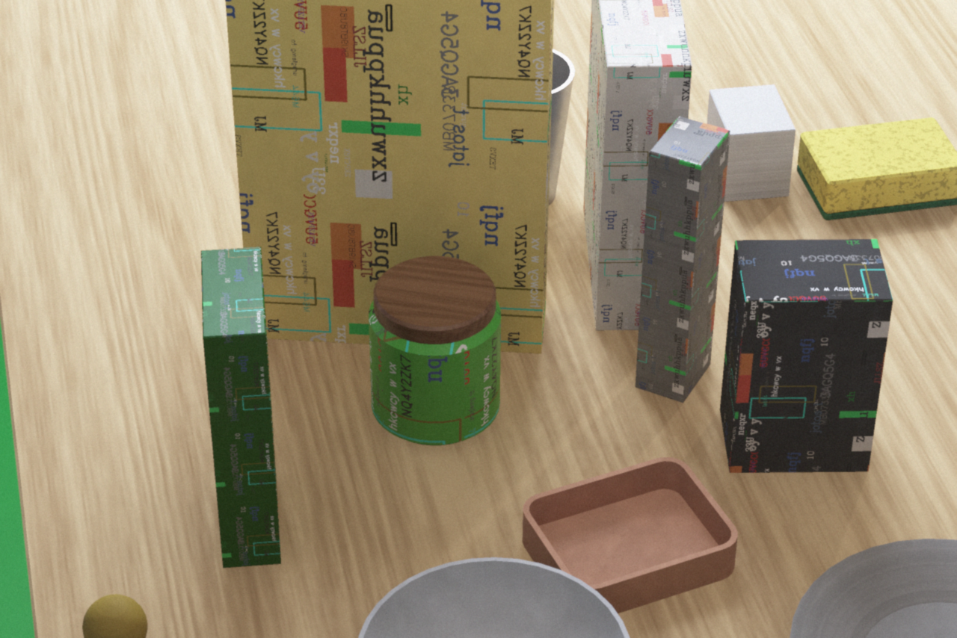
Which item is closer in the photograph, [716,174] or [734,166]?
[716,174]

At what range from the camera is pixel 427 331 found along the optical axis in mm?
1533

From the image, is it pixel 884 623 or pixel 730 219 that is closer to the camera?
pixel 884 623

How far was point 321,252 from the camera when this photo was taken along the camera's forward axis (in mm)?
1636

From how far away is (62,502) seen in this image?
155.1 centimetres

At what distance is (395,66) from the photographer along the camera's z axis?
153.7 centimetres

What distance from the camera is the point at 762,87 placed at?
1841mm

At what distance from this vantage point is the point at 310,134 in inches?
62.03

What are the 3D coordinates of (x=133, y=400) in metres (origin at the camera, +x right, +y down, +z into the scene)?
(-0.242, 0.057, 1.634)

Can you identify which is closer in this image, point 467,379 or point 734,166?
point 467,379

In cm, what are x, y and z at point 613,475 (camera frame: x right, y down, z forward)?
(8.9, 10.3, 153.3)

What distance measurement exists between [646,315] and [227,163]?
42.9 centimetres

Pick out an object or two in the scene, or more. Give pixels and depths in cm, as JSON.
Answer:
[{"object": "sponge", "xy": [878, 168], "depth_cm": 180.1}, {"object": "tray", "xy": [633, 533], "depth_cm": 152.6}]

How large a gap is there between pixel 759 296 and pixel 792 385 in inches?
2.98

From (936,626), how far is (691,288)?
280 millimetres

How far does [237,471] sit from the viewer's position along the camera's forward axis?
145.2 cm

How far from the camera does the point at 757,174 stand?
181.5 cm

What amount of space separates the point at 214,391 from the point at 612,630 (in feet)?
0.92
